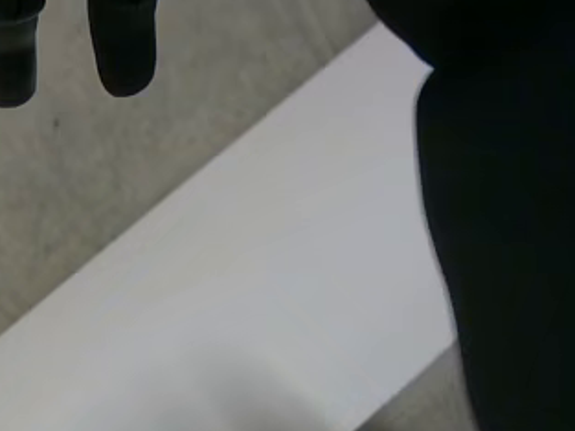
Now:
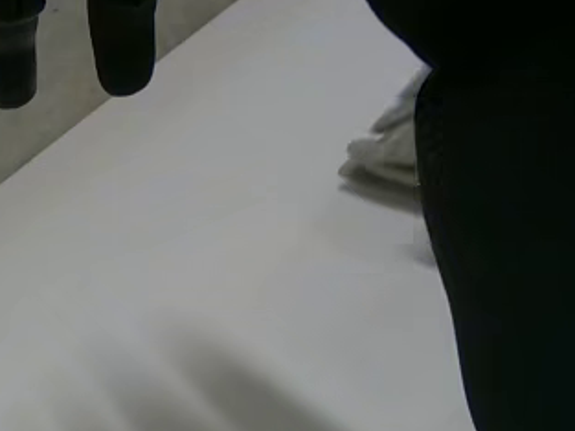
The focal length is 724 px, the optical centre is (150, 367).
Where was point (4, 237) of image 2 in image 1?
[154, 292]
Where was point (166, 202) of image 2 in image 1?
[371, 268]
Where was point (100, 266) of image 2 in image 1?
[294, 350]
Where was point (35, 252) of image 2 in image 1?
[199, 317]
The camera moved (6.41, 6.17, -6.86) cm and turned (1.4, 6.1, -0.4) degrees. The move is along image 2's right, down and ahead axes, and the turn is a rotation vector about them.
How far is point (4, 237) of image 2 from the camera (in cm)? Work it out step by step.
In image 1: (154, 292)
Lens distortion: small
Without the rotation = (154, 292) rotated by (-1.4, -6.1, 0.4) degrees = (77, 309)
Shift in x = 77 − 4 = 73 px
Pixels from centre = 77 − 150 = -73 px
Depth = (focal length × move right − pixels from centre × move ahead) ÷ shift = (724 × 6.41 − (-73) × (-6.86)) ÷ 73 = (4640.84 − 500.78) ÷ 73 = 4140.06 ÷ 73 = 56.7 cm
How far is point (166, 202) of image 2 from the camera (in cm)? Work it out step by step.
In image 1: (371, 268)
Lens distortion: small
Without the rotation = (371, 268) rotated by (-1.4, -6.1, 0.4) degrees = (289, 290)
Shift in x = 289 − 166 = 123 px
Pixels from centre = 289 − 150 = 139 px
Depth = (focal length × move right − pixels from centre × move ahead) ÷ shift = (724 × 6.41 − 139 × (-6.86)) ÷ 123 = (4640.84 − (-953.54)) ÷ 123 = 5594.38 ÷ 123 = 45.5 cm
